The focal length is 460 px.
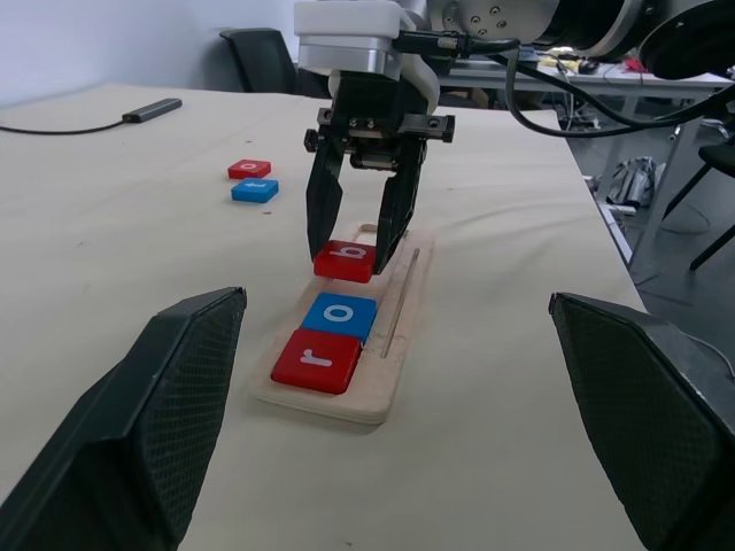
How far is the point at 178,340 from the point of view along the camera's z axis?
7.0 cm

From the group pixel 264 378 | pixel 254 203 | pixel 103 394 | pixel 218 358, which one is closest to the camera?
pixel 103 394

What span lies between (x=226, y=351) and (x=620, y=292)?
0.918ft

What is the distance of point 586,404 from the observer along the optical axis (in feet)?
0.292

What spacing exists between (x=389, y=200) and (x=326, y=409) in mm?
117

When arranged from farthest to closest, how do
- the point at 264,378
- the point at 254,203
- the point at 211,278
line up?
1. the point at 254,203
2. the point at 211,278
3. the point at 264,378

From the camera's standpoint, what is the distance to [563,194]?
43.8cm

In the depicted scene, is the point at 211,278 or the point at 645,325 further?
the point at 211,278

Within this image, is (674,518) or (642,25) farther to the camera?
(642,25)

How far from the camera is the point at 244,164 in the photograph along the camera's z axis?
1.527 feet

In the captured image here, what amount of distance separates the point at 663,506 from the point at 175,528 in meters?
0.072

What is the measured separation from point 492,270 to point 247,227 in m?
0.191

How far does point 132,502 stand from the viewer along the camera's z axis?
0.060 metres

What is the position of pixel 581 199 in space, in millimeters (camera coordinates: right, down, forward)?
(204, -75, 430)

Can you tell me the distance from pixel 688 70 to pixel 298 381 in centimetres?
28.0

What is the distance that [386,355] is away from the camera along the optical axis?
0.226 meters

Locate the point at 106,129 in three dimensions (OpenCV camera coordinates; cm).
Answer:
(-35.4, -20.2, 60.7)

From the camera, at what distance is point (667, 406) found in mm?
64

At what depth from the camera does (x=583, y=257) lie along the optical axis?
334 millimetres

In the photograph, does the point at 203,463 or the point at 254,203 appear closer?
the point at 203,463

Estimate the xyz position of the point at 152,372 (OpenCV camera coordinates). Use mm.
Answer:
(-30, 13, 63)

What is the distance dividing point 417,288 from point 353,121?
10.5cm

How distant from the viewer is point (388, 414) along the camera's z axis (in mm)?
205
